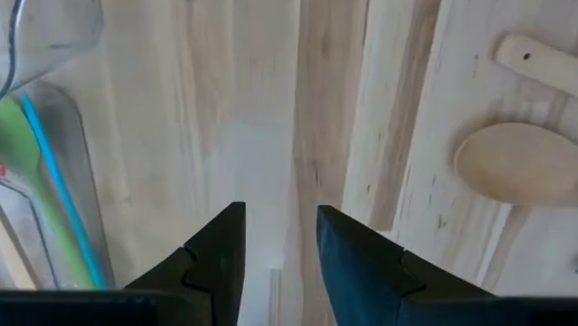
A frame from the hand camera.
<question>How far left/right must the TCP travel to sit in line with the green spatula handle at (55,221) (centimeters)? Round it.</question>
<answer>Roughly 18 cm to the left for the green spatula handle at (55,221).</answer>
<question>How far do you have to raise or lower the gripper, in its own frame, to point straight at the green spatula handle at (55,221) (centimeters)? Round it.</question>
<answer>The TCP, moving up or down in the end effector's frame to center on the green spatula handle at (55,221), needs to go 10 cm down.</answer>
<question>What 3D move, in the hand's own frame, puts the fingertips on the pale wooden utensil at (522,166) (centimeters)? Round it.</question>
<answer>In gripper coordinates, the offset from the fingertips to the pale wooden utensil at (522,166) is 19 cm to the right, 3 cm down and 14 cm forward.</answer>
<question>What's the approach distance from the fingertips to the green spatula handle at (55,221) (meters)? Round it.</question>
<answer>0.18 m in the pointing direction.</answer>
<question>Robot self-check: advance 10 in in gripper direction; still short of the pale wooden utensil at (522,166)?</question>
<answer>no</answer>
